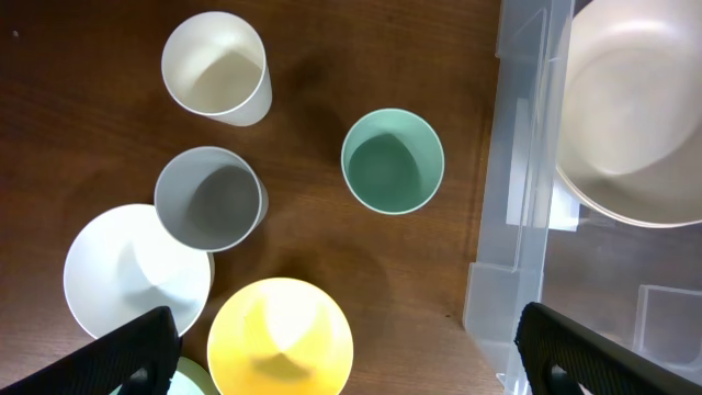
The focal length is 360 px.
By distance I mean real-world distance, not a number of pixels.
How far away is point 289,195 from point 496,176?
203mm

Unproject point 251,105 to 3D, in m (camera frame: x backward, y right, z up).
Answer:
(-0.277, -0.078, 0.072)

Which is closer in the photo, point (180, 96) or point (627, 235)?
point (180, 96)

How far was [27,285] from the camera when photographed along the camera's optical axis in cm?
33.3

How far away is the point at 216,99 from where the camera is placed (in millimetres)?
331

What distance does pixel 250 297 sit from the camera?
1.050ft

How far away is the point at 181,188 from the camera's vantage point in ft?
0.932

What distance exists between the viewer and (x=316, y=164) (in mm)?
345

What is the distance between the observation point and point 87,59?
0.341 meters

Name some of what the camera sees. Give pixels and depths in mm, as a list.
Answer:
- yellow bowl [279,336]: 336 mm
- green cup [392,159]: 340 mm
- white cup [215,66]: 320 mm
- grey cup [208,198]: 330 mm
- white bowl [133,269]: 332 mm

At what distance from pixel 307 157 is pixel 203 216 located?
0.109 metres

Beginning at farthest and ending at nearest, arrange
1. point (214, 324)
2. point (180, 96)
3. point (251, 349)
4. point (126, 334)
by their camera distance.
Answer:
point (251, 349), point (214, 324), point (180, 96), point (126, 334)

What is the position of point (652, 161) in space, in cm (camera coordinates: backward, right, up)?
(-34.9, 29.7, 3.6)

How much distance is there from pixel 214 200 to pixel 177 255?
0.206 feet

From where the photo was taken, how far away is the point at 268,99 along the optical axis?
314 millimetres

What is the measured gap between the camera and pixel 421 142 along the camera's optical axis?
0.954ft

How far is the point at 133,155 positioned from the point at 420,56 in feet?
0.968

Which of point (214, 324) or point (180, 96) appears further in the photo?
point (214, 324)
